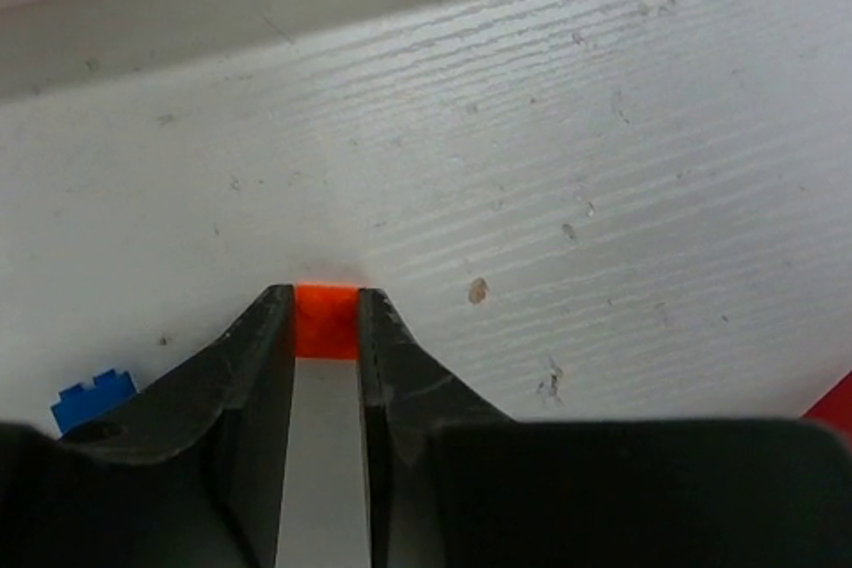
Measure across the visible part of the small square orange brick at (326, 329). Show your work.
Actual span ~ 1.6 cm
Edges: (326, 285), (326, 358)
Span in pixels = 358 - 285 = 73 px
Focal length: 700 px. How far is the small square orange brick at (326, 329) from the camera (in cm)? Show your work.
Depth = focal length * actual span / span in pixels = 700 * 1.6 / 73 = 15.3 cm
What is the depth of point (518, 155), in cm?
15.6
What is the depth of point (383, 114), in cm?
15.4
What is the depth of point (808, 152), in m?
0.158
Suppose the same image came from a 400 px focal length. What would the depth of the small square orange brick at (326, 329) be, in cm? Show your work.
Depth = focal length * actual span / span in pixels = 400 * 1.6 / 73 = 8.8 cm
